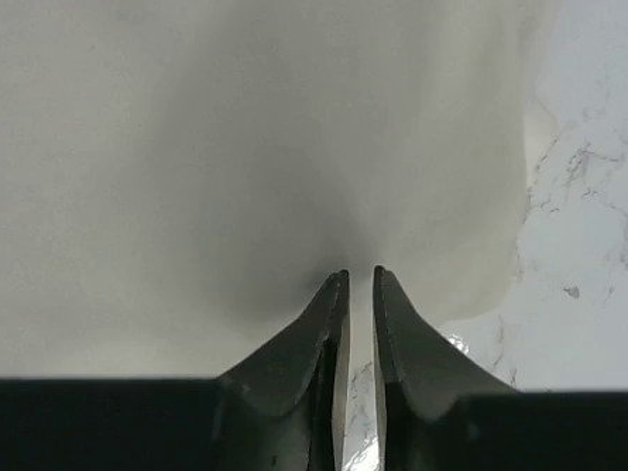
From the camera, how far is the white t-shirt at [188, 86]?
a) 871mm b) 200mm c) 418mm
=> b) 200mm
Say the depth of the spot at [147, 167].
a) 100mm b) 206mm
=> b) 206mm
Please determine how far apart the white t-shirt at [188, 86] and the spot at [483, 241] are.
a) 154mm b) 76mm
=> a) 154mm
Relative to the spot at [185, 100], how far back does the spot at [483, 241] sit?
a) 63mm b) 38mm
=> a) 63mm
